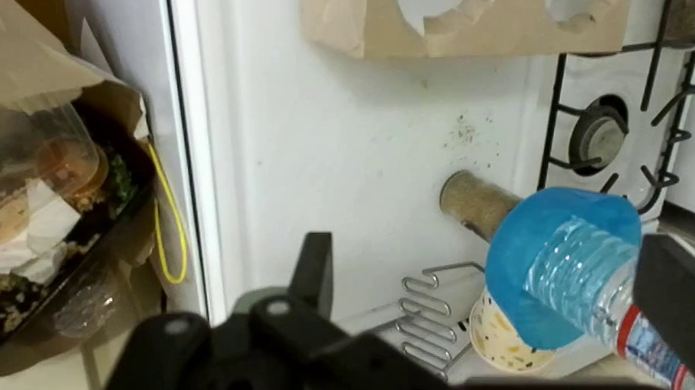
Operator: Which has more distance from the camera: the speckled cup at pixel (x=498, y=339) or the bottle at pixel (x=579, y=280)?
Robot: The speckled cup
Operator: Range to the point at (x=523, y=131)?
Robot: About 19 inches
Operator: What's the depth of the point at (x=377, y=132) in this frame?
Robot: About 16 inches
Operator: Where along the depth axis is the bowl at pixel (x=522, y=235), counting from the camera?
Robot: About 14 inches
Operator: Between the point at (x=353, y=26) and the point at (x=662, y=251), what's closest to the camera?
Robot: The point at (x=662, y=251)
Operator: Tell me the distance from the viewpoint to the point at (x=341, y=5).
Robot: About 12 inches
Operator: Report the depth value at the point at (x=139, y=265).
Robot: About 23 inches
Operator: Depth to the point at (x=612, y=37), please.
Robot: About 15 inches
